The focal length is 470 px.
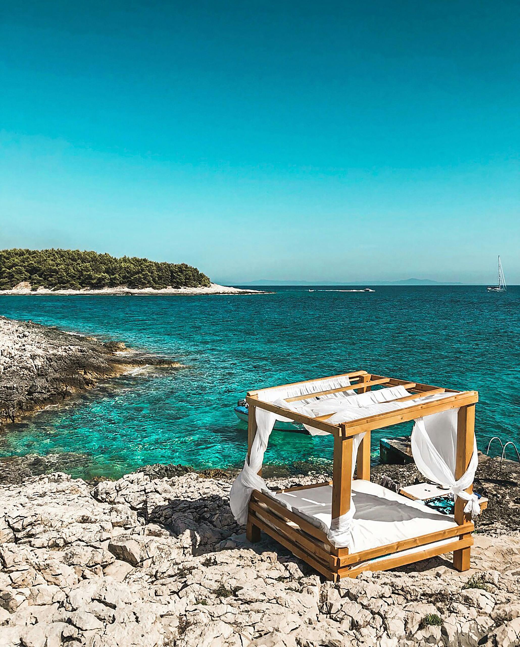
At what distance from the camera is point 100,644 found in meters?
5.38

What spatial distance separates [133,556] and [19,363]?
18745mm

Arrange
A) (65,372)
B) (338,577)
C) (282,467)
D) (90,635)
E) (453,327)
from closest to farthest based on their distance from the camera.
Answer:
(90,635) < (338,577) < (282,467) < (65,372) < (453,327)

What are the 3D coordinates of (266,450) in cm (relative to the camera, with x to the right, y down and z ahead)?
(21, 430, 1580)

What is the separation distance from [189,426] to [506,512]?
11.4 metres

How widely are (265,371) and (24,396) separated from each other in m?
13.8

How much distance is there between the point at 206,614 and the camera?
19.3 feet

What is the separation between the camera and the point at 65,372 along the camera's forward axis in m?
23.3

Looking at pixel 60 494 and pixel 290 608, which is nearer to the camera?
pixel 290 608

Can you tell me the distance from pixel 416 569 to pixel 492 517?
334 cm

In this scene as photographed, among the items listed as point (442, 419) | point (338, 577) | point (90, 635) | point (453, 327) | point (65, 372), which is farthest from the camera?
point (453, 327)

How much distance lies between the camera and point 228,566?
715 cm

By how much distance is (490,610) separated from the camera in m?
5.98

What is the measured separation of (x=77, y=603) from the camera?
6031mm

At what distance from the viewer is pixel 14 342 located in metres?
27.4

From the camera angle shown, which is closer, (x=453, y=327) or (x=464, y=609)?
(x=464, y=609)

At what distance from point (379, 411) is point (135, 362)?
2392cm

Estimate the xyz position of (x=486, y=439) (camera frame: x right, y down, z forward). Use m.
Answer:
(8.04, 4.12, 16.61)

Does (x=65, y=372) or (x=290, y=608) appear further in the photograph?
(x=65, y=372)

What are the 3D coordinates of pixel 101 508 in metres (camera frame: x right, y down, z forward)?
(-3.15, 3.68, 9.31)

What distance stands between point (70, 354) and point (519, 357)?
31.3m

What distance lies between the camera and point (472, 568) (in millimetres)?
7555

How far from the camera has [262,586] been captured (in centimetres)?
653
